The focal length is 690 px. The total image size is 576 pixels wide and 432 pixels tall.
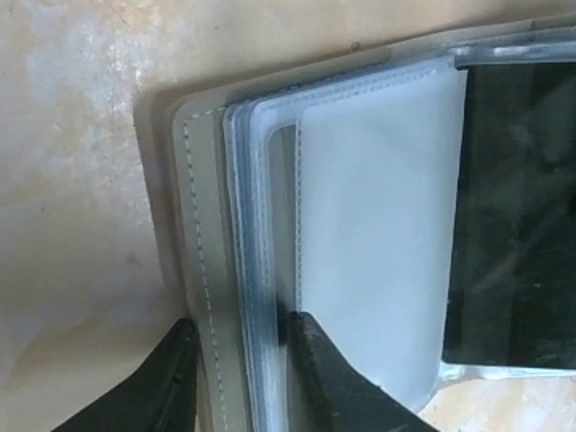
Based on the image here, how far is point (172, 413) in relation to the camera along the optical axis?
9.6 centimetres

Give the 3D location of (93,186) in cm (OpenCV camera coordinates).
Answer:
(-3.7, -0.6, 13.0)

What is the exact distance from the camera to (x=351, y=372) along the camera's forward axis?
0.107m

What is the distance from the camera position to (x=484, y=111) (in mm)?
168

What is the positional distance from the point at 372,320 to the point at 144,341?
5.6cm

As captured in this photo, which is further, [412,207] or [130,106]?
[412,207]

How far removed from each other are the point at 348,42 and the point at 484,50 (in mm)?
32

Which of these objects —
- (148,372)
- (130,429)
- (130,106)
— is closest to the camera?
(130,429)

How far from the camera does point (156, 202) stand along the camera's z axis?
0.138m

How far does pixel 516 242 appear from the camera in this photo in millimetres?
179

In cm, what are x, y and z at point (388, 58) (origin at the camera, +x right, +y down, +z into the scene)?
(2.2, -3.5, 15.7)

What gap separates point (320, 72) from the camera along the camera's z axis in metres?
0.148

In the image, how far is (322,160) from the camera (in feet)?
0.481

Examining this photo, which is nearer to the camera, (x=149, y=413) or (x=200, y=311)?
(x=149, y=413)

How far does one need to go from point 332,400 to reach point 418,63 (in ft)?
0.290

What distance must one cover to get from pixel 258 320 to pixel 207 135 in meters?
0.043

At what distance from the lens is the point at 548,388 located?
0.251m

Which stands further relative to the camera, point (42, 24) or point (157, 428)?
point (42, 24)

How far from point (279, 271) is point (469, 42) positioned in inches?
2.75

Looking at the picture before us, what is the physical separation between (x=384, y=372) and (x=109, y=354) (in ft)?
0.238

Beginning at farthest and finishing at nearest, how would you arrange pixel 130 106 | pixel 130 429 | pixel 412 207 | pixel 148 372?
pixel 412 207
pixel 130 106
pixel 148 372
pixel 130 429

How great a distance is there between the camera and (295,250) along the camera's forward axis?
150 mm

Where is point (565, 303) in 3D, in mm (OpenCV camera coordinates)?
(72, 23, 184)
